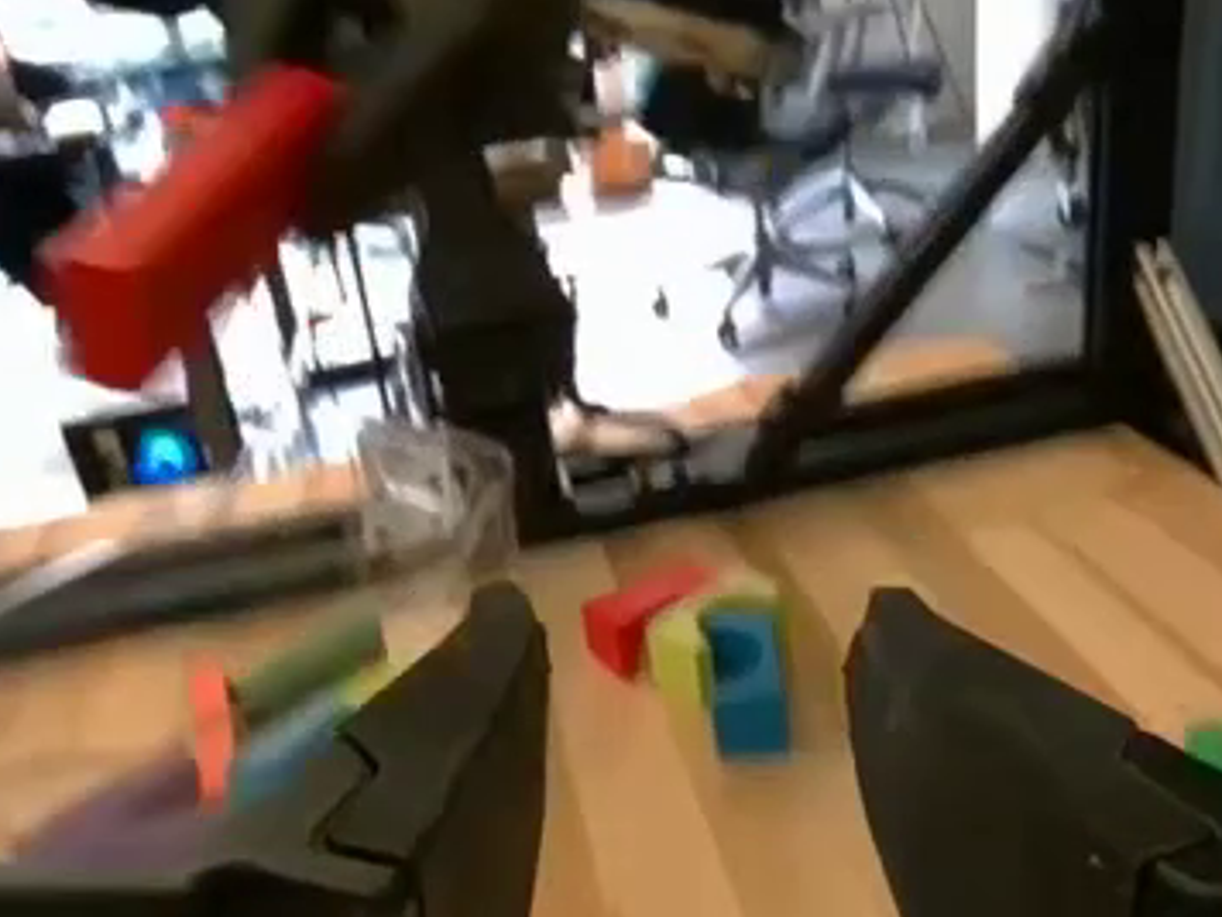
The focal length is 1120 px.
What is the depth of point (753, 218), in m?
3.45
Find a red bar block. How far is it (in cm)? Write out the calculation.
Pixel: (173, 248)
Endpoints: (164, 172), (250, 279)
Size in the image = sqrt((250 - 164)**2 + (279 - 172)**2) = 137 px
True size ~ 1.9 cm
Depth = focal length * true size / size in the image = 1120 * 1.9 / 137 = 15.5 cm
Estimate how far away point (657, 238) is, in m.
3.49
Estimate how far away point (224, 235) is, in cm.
15.8
